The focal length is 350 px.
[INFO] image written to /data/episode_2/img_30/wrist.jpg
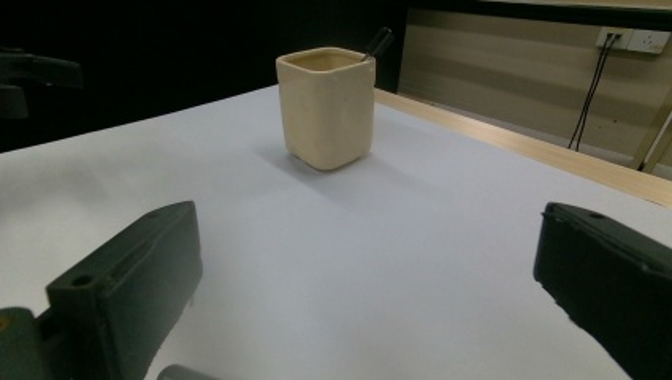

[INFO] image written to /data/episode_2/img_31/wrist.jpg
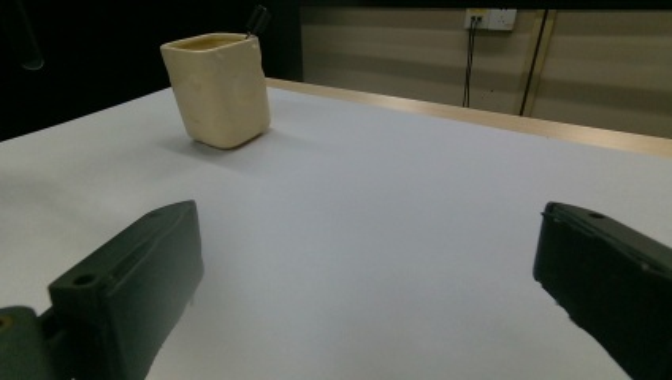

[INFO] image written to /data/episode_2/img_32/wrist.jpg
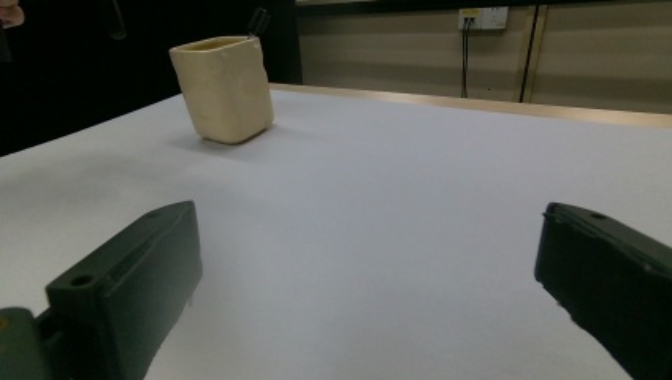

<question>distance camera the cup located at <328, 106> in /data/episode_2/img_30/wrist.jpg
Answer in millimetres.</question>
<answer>326 millimetres</answer>
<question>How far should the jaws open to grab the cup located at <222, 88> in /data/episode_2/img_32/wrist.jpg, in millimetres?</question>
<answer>95 millimetres</answer>
